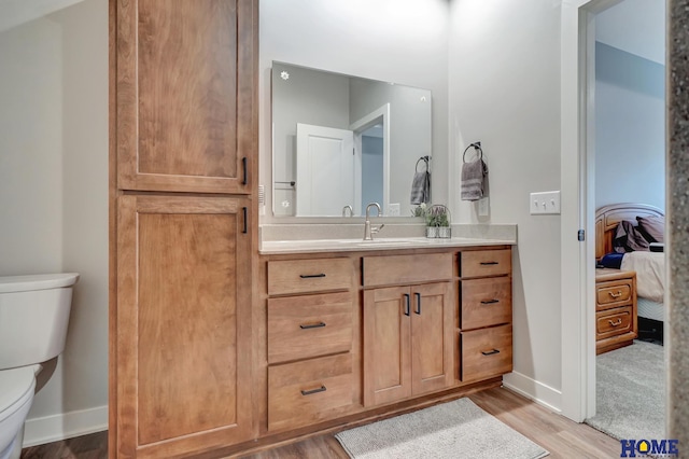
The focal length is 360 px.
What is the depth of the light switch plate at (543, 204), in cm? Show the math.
Edge pixels: (529, 202), (560, 202)
True span ≈ 16.4 cm
Span in pixels = 560 - 529 = 31 px
Depth = focal length * true span / span in pixels = 360 * 16.4 / 31 = 190.5 cm
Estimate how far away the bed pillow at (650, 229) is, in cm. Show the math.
Edge pixels: (637, 225), (664, 225)
True span ≈ 27.0 cm
Span in pixels = 664 - 637 = 27 px
Depth = focal length * true span / span in pixels = 360 * 27.0 / 27 = 360.0 cm
